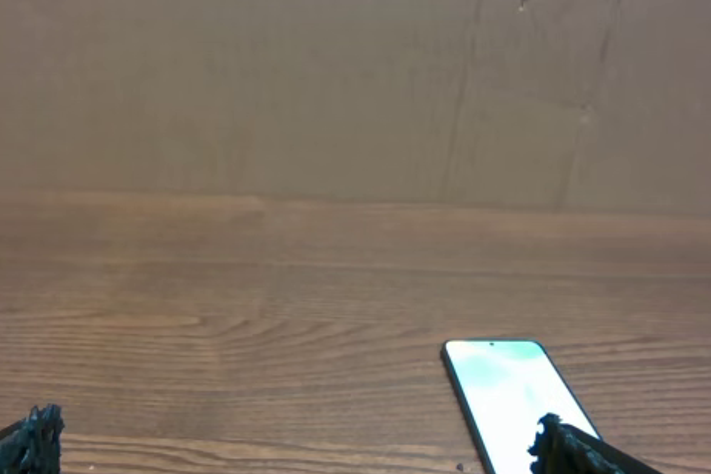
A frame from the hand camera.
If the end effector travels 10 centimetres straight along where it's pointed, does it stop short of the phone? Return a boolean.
True

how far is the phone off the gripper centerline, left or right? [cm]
Right 13.9 centimetres

